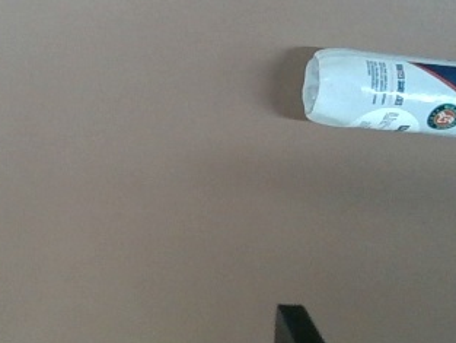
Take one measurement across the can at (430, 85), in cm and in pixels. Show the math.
Physical size ≈ 6.6 cm
Edge pixels: (426, 132), (433, 61)
Size in pixels = √((433 - 426)² + (132 - 61)²) = 71 px
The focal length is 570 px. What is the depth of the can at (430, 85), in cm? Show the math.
Depth = focal length × physical size / size in pixels = 570 × 6.6 / 71 = 53.0 cm
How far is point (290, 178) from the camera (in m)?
0.61
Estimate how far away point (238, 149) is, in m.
0.60
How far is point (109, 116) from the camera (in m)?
0.60
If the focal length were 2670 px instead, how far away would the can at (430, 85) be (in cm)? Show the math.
Depth = focal length × physical size / size in pixels = 2670 × 6.6 / 71 = 248.2 cm
